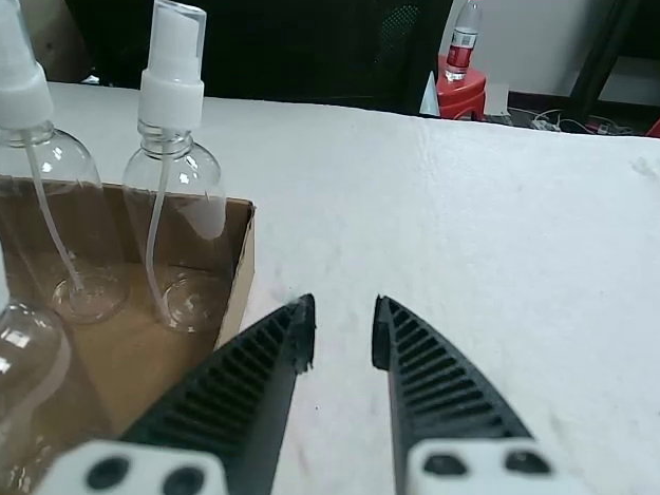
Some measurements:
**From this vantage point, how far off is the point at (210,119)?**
About 517 mm.

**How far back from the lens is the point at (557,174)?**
About 499 mm.

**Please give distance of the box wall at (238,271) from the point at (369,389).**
About 108 mm.

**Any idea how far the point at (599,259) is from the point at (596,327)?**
About 85 mm.

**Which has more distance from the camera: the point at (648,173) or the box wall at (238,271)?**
The point at (648,173).

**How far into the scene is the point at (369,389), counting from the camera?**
About 292 mm.

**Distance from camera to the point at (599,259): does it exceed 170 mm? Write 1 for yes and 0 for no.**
1

